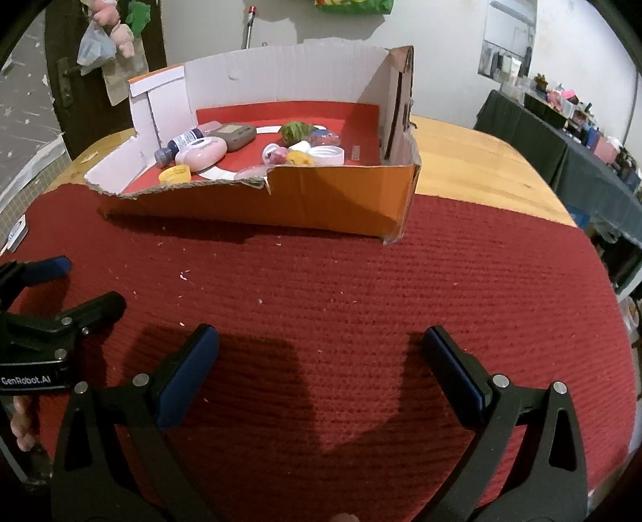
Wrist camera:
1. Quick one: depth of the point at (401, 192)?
~0.122 m
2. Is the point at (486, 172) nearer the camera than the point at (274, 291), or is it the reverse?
the point at (274, 291)
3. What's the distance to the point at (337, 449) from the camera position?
~0.079 m
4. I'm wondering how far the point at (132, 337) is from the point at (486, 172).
~0.369 m
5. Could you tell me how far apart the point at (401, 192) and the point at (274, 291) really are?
~0.085 m
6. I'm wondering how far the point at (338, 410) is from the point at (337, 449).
~0.018 m
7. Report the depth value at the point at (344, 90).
~0.251 m
